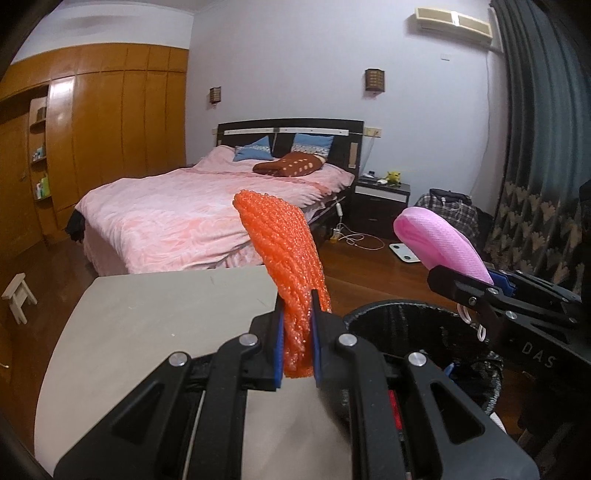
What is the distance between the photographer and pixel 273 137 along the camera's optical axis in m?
2.411

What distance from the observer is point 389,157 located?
2.001 meters

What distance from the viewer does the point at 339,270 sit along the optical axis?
149.1 cm

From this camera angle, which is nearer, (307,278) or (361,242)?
(307,278)

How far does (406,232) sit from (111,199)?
1594 mm

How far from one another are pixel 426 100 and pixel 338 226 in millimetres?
1547

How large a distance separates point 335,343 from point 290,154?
6.980 feet

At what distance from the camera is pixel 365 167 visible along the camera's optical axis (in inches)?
84.61

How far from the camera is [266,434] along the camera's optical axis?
21.6 centimetres

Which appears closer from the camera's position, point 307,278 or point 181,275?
point 307,278

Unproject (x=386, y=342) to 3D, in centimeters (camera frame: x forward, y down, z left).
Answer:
(43.0, 21.6, -19.2)

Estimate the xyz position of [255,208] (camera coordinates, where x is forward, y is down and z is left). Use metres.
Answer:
(0.145, -0.022, 0.027)

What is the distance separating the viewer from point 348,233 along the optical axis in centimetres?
200.3

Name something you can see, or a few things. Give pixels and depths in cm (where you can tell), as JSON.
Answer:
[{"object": "pink cover", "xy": [192, 218], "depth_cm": 82.2}, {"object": "pink mask", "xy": [440, 247], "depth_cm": 12.0}, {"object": "orange foam net sleeve", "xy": [284, 251]}, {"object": "bin", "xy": [406, 321], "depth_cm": 43.4}, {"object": "grey table", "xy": [155, 325], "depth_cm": 37.0}]

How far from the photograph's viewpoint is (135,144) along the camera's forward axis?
2.413 m

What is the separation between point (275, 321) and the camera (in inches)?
3.65

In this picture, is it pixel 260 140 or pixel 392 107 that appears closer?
pixel 392 107

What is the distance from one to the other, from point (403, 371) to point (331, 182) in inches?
69.35
